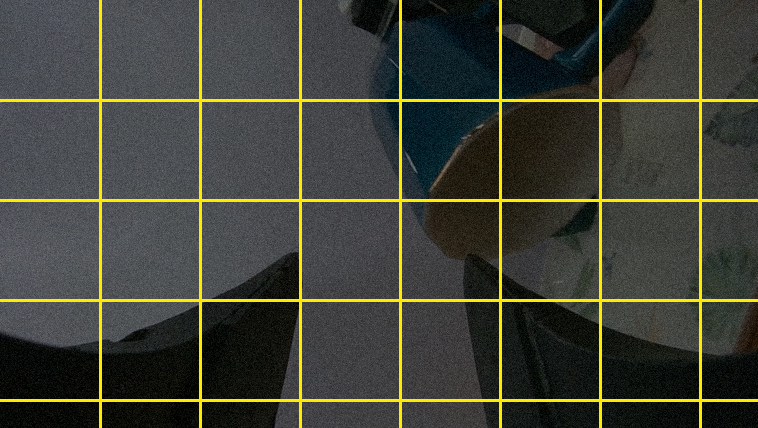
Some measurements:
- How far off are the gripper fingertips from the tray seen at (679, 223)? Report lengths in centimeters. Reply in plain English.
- About 29.8 centimetres.
